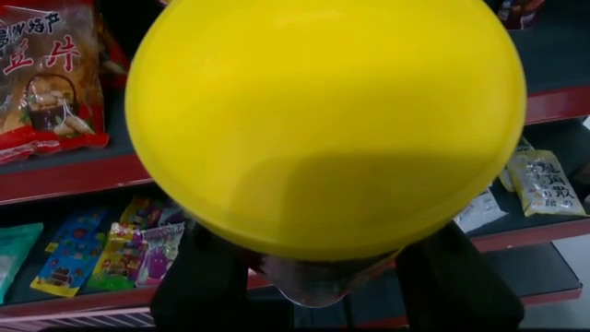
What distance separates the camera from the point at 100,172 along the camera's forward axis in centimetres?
37.9

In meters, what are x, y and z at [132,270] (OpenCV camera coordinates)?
(-0.391, 0.235, 0.715)

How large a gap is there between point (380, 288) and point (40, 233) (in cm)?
104.9

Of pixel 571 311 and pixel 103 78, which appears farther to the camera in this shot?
pixel 571 311

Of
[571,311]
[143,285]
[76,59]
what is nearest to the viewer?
[76,59]

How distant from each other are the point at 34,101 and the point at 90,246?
53.2 cm

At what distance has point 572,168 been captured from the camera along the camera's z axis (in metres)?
0.768

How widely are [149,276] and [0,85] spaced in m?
0.470

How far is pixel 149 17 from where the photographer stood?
1.706 feet

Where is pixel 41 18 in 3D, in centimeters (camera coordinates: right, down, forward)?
(-34.6, -21.0, 40.6)

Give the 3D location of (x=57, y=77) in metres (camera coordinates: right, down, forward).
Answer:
(-0.309, -0.124, 0.386)

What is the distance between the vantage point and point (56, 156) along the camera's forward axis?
38.7 centimetres

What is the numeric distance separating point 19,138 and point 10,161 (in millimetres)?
34

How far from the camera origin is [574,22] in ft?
1.481

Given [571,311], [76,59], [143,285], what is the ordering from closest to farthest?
[76,59], [143,285], [571,311]

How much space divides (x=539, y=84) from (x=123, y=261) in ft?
2.851

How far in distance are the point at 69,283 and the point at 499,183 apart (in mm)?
1122

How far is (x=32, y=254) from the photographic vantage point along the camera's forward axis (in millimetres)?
845

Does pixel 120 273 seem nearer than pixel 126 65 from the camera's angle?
No

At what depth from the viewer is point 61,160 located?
1.255 ft

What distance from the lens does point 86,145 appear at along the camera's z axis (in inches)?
15.17

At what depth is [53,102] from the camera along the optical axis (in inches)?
14.96

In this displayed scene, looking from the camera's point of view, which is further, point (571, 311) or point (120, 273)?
point (571, 311)
